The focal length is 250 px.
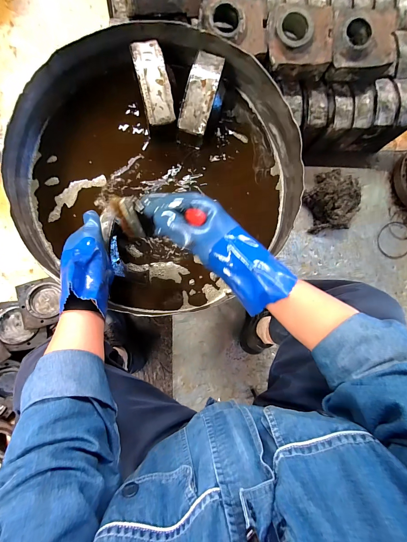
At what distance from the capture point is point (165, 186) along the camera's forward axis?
1.839 feet

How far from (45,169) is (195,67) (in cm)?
36.3

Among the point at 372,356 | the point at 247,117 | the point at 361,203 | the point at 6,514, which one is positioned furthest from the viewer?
the point at 361,203

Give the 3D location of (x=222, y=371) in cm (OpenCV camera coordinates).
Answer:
(6.0, 34.0, 81.4)

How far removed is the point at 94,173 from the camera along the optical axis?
541 mm

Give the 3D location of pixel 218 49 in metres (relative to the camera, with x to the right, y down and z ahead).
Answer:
(0.027, -0.440, 0.537)

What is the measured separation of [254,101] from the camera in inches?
23.19

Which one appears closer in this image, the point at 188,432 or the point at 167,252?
the point at 188,432

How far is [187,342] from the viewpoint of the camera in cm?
79.0

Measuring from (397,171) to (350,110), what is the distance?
262 millimetres

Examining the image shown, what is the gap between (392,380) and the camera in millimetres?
261

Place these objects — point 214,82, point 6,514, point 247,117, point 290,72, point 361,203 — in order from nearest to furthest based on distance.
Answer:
point 6,514 → point 214,82 → point 247,117 → point 290,72 → point 361,203

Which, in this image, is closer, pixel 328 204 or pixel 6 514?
pixel 6 514

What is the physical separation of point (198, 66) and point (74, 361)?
573 millimetres

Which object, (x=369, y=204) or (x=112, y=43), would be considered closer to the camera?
(x=112, y=43)

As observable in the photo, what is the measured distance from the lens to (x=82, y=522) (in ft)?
0.612

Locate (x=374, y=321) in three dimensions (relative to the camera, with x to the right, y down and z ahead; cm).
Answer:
(20.2, 6.2, 30.3)

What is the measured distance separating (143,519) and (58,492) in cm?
7.8

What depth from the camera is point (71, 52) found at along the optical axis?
1.616 ft

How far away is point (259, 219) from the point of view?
1.916ft

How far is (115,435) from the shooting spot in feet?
1.007

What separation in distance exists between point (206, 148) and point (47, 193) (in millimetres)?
356

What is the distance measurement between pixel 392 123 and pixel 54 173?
931mm
